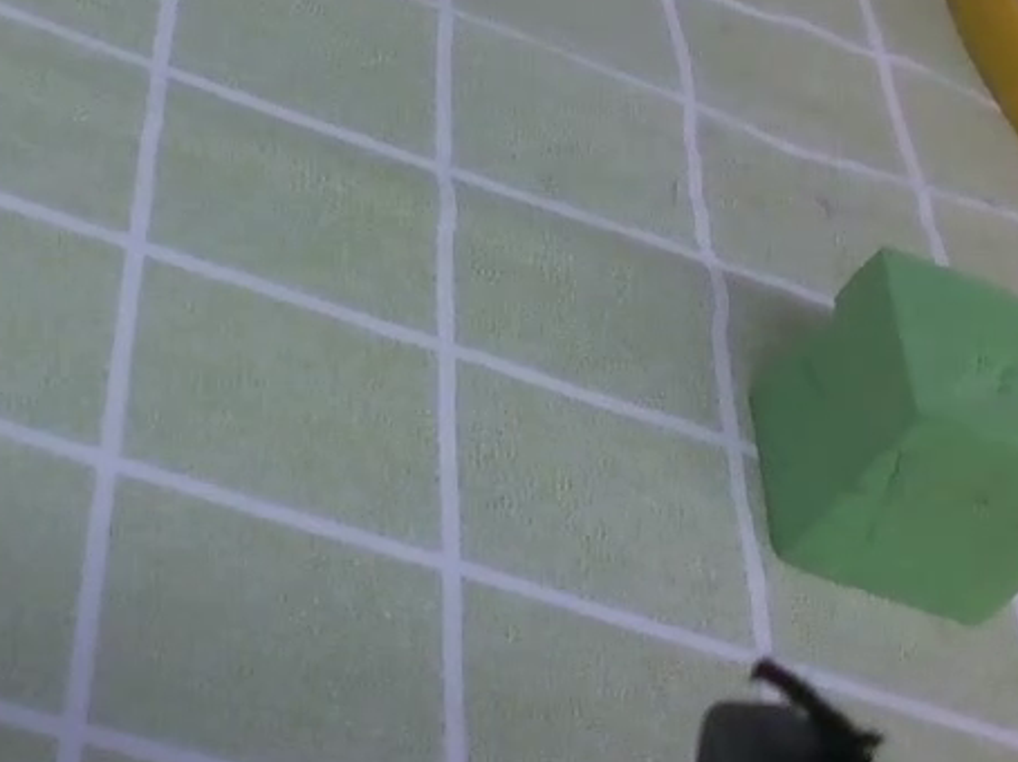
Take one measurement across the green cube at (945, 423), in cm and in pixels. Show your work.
Real span ≈ 4.8 cm
Endpoints: (879, 596), (998, 286)
Span in pixels = √((998 − 879)² + (596 − 286)²) = 332 px
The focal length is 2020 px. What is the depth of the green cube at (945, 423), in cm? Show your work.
Depth = focal length × real span ÷ span in pixels = 2020 × 4.8 ÷ 332 = 29.2 cm
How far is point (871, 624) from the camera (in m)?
0.293
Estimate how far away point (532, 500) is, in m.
0.281
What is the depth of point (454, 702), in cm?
25.3
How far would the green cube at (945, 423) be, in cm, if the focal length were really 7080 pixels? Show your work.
Depth = focal length × real span ÷ span in pixels = 7080 × 4.8 ÷ 332 = 102.4 cm
